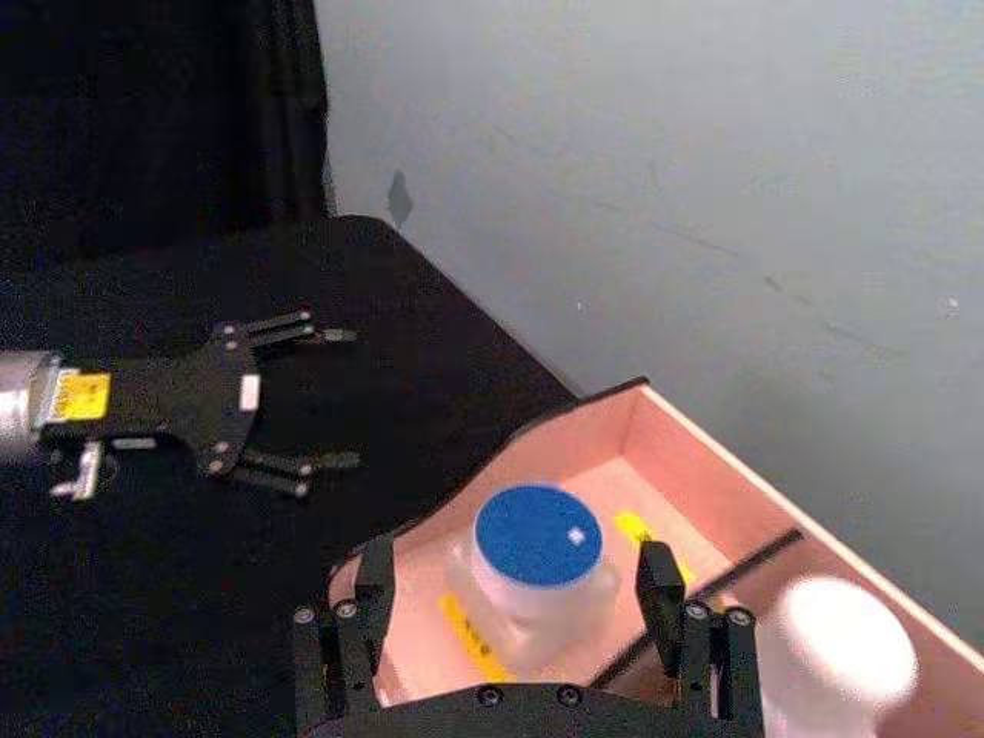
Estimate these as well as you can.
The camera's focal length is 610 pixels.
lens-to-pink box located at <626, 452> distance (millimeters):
359
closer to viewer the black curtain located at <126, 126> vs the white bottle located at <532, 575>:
white bottle
